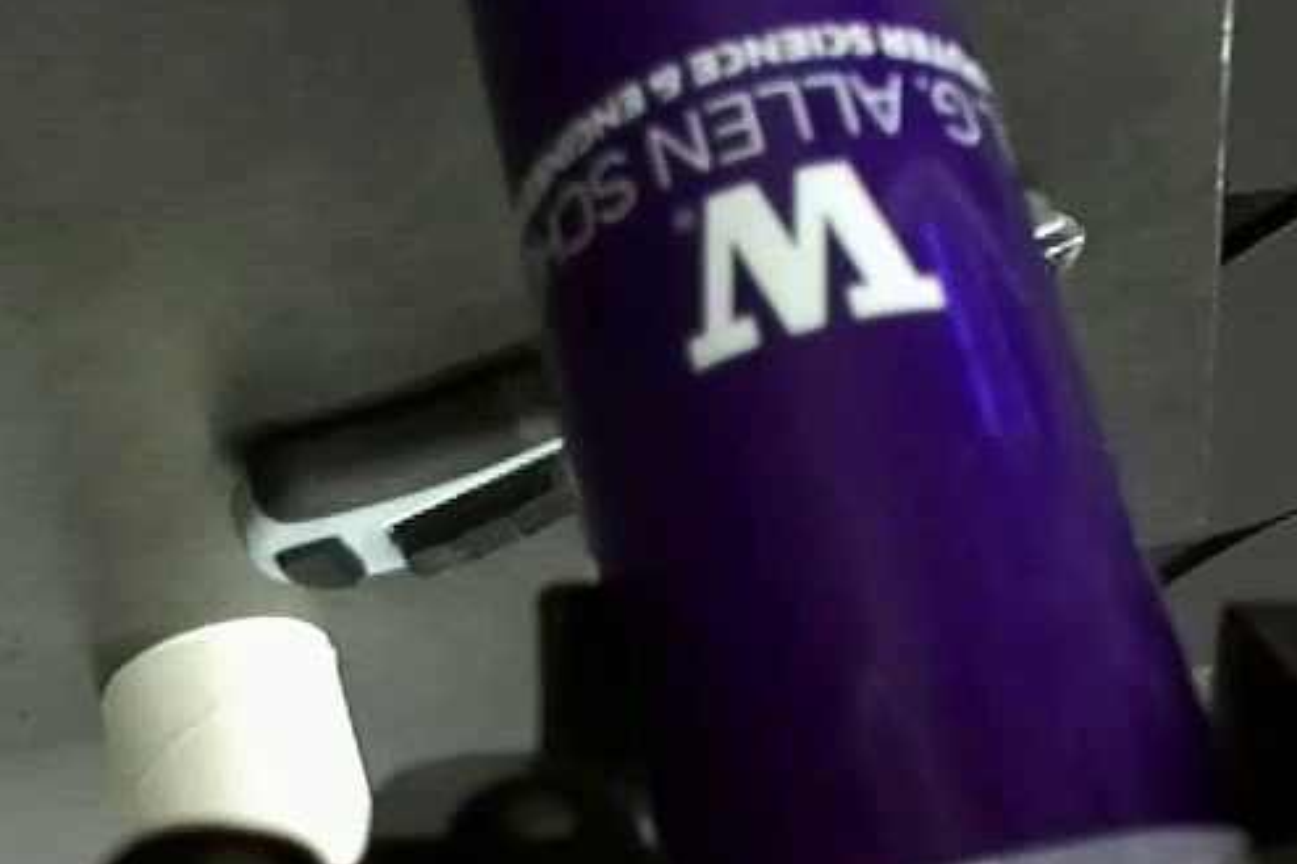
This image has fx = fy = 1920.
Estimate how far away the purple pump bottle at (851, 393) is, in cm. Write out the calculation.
Real size ≈ 4.4 cm
Endpoints: (578, 486), (1068, 320)
Size in the image = √((1068 − 578)² + (486 − 320)²) = 517 px
Distance from the camera = focal length × real size / size in the image = 1920 × 4.4 / 517 = 16.3 cm
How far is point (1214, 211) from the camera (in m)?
0.391
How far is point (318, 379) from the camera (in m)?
0.341
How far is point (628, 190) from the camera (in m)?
0.161
